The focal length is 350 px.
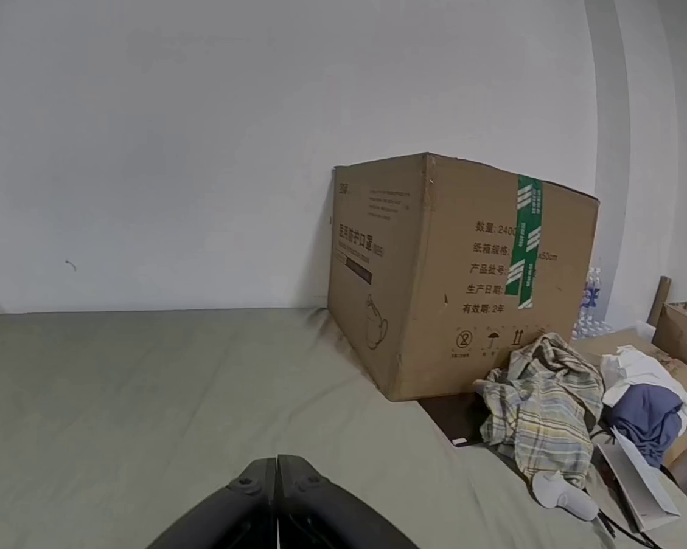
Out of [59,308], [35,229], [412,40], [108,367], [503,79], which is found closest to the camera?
[108,367]

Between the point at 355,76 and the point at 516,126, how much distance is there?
0.714 meters

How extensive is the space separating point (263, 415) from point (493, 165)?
4.116ft

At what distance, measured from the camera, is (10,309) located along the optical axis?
87.8cm

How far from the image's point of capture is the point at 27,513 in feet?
0.809

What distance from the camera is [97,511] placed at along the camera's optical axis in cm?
30.2

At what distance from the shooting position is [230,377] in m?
0.702

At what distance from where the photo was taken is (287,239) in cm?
115.0

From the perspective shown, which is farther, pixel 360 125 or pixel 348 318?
pixel 360 125

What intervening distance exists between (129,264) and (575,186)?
6.438 feet

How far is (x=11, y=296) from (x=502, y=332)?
158.8 cm

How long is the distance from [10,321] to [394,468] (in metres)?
1.265

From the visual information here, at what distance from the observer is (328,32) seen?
100.6 cm

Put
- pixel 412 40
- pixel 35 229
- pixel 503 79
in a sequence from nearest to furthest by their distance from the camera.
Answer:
pixel 35 229 → pixel 412 40 → pixel 503 79

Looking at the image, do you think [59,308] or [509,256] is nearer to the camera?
[509,256]

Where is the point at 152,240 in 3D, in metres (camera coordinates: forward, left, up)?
(1.013, 0.618, 0.124)

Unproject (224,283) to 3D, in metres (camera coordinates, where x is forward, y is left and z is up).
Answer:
(1.122, 0.402, -0.025)

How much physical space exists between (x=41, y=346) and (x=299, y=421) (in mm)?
758

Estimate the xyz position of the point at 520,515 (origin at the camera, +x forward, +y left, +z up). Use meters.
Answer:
(0.399, -0.287, -0.347)

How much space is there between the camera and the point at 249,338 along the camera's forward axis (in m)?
0.909

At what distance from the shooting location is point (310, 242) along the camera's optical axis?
1175 mm

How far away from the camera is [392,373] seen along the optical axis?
704mm
